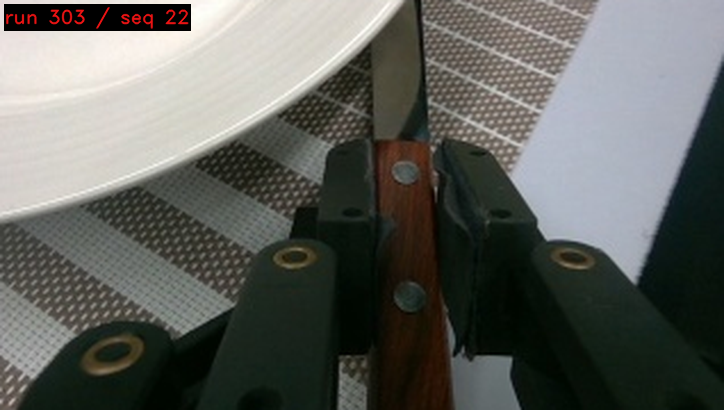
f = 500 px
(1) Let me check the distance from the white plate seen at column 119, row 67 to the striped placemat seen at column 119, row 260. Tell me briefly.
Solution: Just about 5.1 cm.
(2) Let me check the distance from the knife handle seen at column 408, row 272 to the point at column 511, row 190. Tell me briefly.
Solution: Estimated: 2.3 cm.
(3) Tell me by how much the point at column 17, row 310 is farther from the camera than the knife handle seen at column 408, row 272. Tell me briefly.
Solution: I'd say 2.1 cm.
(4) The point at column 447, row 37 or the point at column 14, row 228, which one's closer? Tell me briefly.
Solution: I'd say the point at column 14, row 228.
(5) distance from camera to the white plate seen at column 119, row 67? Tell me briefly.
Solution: Its depth is about 12.9 cm.
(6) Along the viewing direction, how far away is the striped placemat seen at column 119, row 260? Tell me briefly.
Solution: Around 11.5 cm.
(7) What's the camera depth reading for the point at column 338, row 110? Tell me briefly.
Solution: The point at column 338, row 110 sits about 13.1 cm away.
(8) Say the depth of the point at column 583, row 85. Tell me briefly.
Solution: I'd estimate 13.3 cm.
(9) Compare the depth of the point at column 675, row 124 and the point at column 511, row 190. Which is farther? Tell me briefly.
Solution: The point at column 675, row 124 is more distant.
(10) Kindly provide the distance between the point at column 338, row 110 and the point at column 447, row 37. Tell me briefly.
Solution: Best guess: 3.9 cm.
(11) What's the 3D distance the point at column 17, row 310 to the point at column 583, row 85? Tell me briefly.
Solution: roughly 15.0 cm
